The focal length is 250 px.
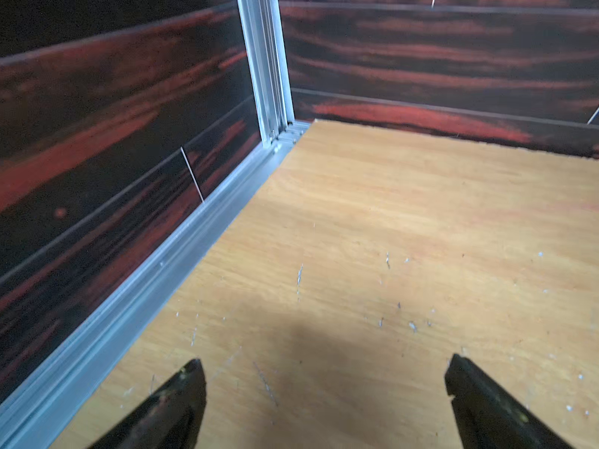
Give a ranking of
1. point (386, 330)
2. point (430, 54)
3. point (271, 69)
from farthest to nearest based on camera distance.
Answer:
point (271, 69), point (430, 54), point (386, 330)

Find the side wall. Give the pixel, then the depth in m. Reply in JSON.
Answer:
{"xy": [72, 155], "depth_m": 0.236}

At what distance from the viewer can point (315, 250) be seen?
25.0cm

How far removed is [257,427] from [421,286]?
15.8cm

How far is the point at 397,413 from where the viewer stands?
154 mm

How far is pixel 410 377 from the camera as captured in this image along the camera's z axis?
16.6 centimetres

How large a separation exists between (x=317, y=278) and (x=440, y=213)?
0.157m

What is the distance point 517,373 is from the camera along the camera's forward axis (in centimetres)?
15.8

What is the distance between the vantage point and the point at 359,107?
0.409 m

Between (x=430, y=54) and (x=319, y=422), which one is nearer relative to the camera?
(x=319, y=422)

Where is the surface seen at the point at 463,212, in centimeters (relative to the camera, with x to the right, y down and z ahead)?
(18.3, -1.2, 26.3)

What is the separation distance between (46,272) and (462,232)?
39.0 cm

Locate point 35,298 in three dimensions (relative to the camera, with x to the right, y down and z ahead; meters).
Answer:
(-0.226, 0.059, 0.240)

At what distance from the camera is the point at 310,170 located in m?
0.342

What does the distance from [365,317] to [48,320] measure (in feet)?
0.939

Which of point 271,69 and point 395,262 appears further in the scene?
point 271,69

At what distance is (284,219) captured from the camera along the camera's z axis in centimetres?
28.4

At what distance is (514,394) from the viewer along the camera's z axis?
15.1 cm
